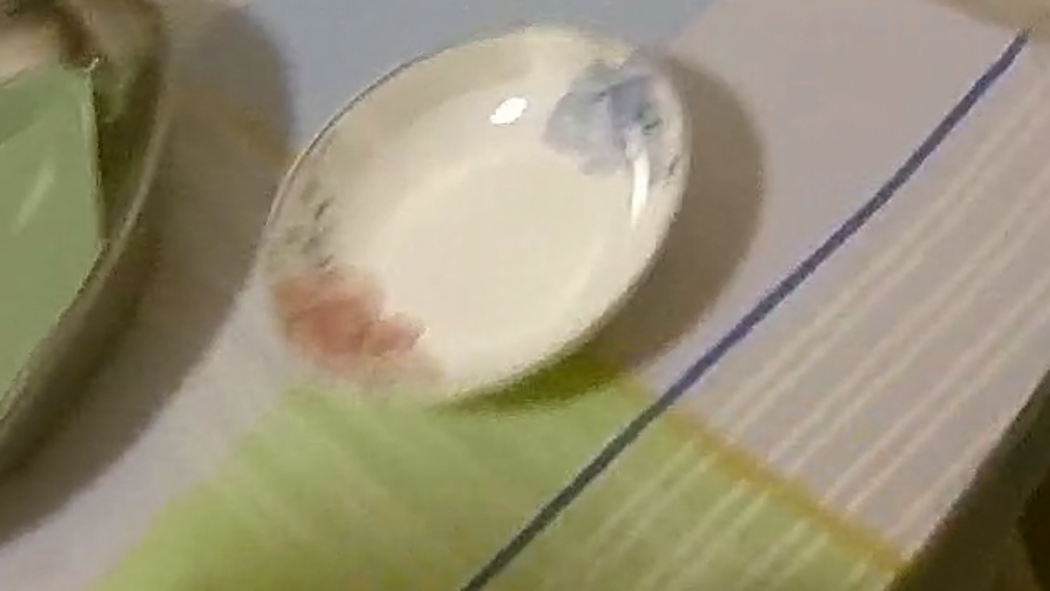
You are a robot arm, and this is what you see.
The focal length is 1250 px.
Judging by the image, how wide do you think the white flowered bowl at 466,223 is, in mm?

approximately 106 mm

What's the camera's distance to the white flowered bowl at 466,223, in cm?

approximately 30.3 cm

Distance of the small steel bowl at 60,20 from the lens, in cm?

approximately 37.3 cm

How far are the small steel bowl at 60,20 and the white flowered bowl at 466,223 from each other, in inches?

approximately 7.0 in

